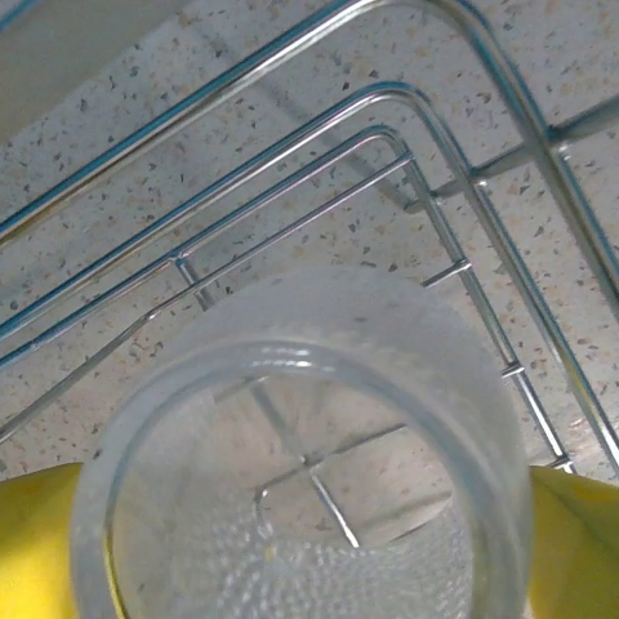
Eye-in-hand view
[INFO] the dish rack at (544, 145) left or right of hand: right
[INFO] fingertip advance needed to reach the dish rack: 3.2 inches
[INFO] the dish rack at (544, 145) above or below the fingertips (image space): above
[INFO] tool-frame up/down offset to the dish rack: 2.0 inches up
